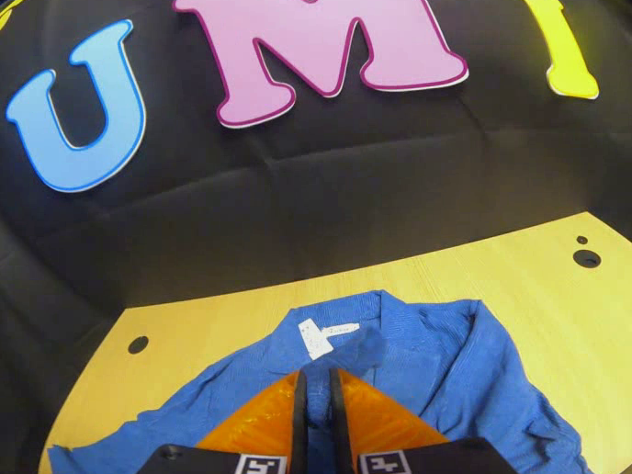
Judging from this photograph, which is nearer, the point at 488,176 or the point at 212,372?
the point at 212,372

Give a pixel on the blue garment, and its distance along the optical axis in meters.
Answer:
(456, 372), 0.277 meters

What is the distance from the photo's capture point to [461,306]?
1.226ft

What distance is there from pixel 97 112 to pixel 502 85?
0.642 metres

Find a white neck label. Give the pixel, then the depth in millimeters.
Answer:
[318,340], 403 millimeters

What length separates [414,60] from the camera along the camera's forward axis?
0.318 m

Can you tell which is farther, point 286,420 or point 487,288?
point 487,288

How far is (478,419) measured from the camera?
0.203 m

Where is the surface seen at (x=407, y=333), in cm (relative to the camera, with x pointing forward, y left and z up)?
(36.3, -12.4, -14.7)

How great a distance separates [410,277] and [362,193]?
7.25 inches

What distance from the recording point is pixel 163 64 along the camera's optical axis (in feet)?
1.043

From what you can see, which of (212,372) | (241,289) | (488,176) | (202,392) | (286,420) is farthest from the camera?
(241,289)

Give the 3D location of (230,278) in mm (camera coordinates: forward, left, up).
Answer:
(569, 173, -95)

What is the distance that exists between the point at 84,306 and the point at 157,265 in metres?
0.358

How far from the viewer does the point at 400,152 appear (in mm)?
411

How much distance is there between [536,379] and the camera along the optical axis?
230 millimetres

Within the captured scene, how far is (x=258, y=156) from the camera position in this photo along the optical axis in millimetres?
417

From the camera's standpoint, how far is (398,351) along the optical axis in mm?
344

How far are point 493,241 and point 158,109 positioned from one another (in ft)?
2.098
